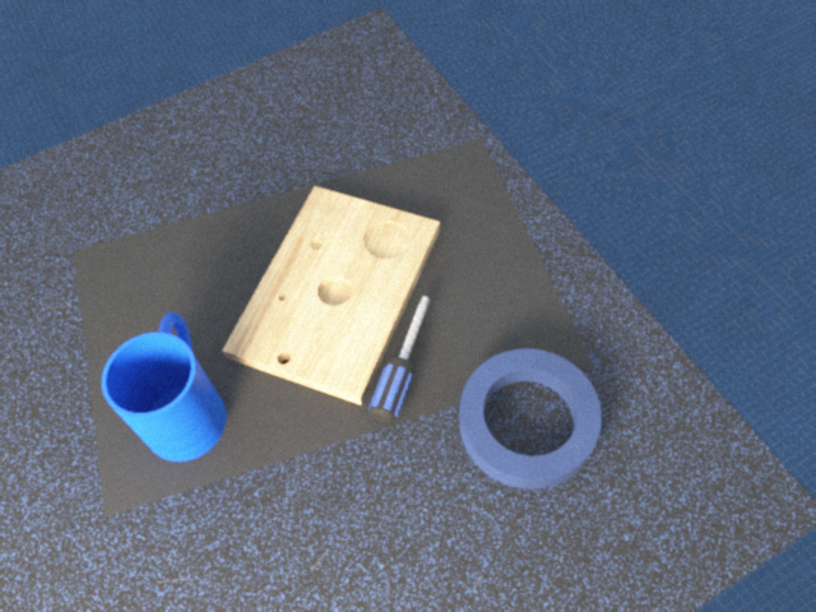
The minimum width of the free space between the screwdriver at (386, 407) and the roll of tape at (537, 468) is 5 centimeters.
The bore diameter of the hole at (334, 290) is 3 centimeters.
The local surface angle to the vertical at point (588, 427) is 90 degrees.
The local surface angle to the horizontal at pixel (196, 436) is 90 degrees.
